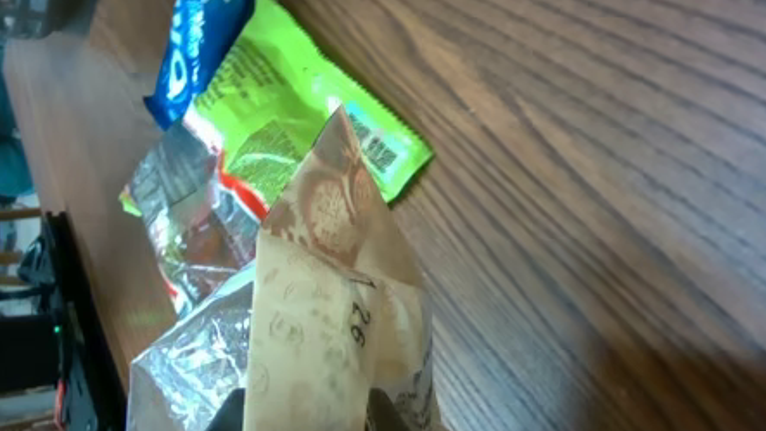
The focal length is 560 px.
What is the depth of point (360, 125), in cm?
24.5
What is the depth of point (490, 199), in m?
0.21
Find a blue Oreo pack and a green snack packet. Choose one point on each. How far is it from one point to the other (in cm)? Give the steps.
Blue Oreo pack: at (194, 61), depth ~ 32.3 cm
Green snack packet: at (279, 89), depth ~ 27.5 cm
Gap in the image plane ~ 5.8 cm
Depth gap = 32.3 - 27.5 = 4.8 cm
Distance = sqrt(gap in the image plane**2 + depth gap**2) = sqrt(5.8**2 + 4.8**2) = 7.5 cm
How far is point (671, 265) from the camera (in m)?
0.16
